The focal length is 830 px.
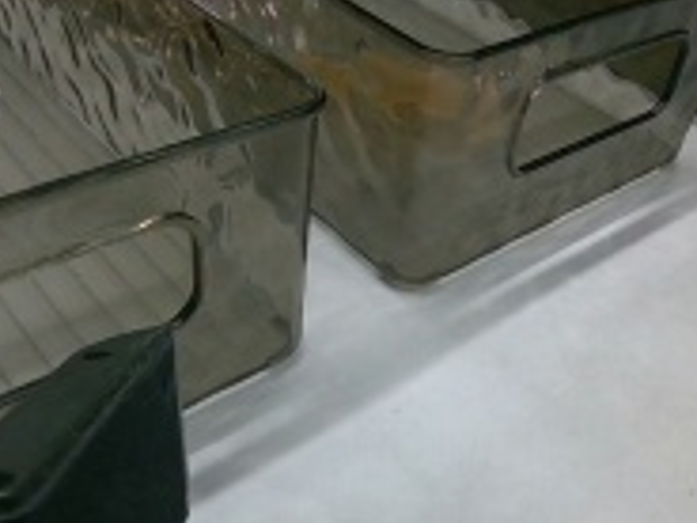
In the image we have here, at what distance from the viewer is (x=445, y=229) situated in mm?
238

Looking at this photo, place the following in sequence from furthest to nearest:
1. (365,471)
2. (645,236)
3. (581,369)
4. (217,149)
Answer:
(645,236), (581,369), (365,471), (217,149)

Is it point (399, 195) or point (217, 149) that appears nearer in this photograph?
point (217, 149)

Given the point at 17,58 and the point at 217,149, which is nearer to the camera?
the point at 217,149

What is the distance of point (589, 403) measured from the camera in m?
0.219

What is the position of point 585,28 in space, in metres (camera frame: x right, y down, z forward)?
(0.065, -0.063, 0.224)

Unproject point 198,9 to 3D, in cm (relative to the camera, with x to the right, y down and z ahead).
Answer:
(-3.6, -6.2, 21.0)

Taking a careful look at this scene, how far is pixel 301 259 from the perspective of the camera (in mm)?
204

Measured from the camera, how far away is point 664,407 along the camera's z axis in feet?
0.723

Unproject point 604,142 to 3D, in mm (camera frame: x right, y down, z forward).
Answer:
(86, -40, 271)

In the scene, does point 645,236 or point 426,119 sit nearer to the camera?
point 426,119

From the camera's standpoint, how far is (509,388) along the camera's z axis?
0.222 m

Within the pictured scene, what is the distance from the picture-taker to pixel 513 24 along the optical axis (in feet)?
1.213

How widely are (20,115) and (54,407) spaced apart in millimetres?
249

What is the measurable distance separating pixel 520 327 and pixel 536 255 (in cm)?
3.6

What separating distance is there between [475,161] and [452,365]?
0.187ft

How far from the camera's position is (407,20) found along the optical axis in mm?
399

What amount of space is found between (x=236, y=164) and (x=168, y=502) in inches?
3.54

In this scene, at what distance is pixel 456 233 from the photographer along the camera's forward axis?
0.796 ft

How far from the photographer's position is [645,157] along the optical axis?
0.981 ft

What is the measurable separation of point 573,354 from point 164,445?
0.542 feet

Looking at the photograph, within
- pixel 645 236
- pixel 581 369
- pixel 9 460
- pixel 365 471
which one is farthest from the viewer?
pixel 645 236

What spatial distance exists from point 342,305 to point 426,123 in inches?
2.40
